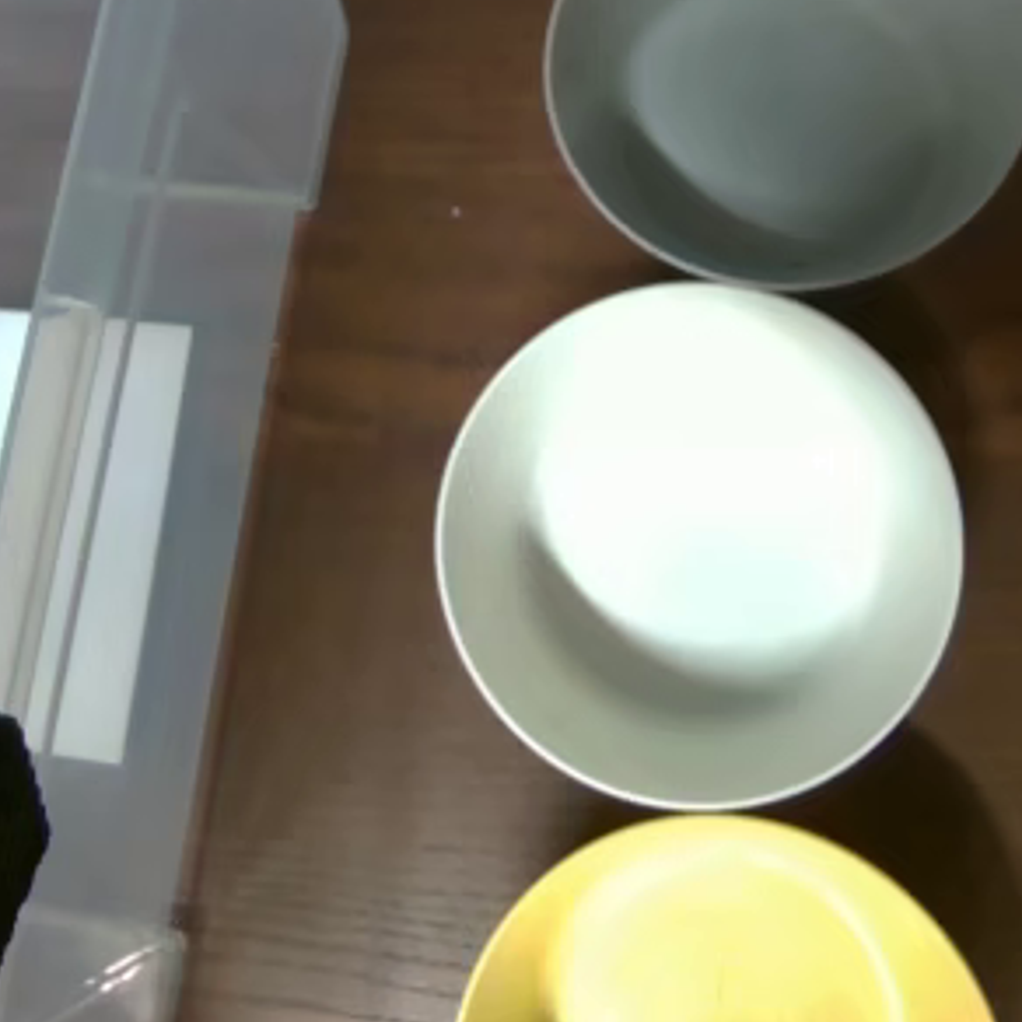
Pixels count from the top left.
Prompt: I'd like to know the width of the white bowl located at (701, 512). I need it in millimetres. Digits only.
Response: 119

